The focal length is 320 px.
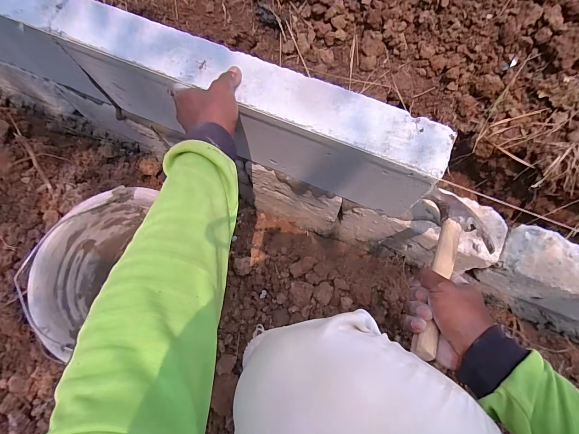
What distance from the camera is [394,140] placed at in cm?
40.6

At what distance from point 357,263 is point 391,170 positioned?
28.2 cm

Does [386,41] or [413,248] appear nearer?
[386,41]

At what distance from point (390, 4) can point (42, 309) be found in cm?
75.0

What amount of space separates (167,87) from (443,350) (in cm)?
49.7

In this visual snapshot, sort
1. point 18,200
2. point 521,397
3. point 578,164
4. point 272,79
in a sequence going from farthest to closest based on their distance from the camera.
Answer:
point 18,200 > point 578,164 > point 272,79 > point 521,397

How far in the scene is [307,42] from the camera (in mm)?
614

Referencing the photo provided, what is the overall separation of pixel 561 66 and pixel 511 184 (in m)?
0.216

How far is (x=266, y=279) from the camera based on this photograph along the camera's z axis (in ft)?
1.976

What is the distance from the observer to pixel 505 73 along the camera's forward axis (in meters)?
0.543

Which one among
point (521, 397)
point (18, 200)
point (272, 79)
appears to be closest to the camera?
point (521, 397)

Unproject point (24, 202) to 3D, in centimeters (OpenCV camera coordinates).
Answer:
(-58.1, -3.2, 71.7)

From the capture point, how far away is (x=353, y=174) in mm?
498

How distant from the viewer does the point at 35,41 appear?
21.33 inches

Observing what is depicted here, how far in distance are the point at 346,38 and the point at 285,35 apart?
0.120m

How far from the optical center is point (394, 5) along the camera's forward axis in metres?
0.568

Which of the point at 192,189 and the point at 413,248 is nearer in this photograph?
the point at 192,189

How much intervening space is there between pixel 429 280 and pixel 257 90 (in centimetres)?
33.0

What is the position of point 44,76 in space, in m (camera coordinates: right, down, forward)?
(-0.539, -0.310, 0.721)

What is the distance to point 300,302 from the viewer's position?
0.584 m

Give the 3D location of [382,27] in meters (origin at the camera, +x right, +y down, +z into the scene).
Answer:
(0.169, -0.342, 0.576)

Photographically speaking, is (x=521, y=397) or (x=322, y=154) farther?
(x=322, y=154)

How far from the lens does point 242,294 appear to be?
0.608m
